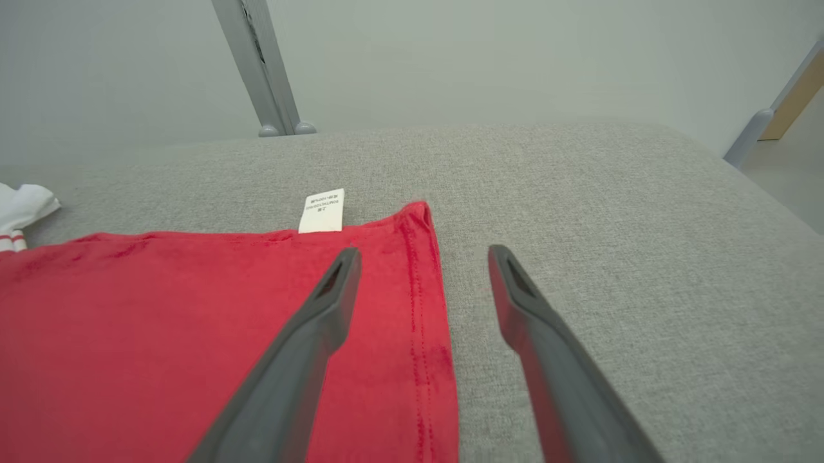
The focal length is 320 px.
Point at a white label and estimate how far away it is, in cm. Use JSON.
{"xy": [322, 208], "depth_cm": 20.1}
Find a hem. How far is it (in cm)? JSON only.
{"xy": [422, 334], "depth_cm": 15.3}
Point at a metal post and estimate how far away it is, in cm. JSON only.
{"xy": [257, 65], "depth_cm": 51.5}
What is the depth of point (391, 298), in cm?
16.8
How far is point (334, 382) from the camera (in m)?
0.139
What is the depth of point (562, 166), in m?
0.259
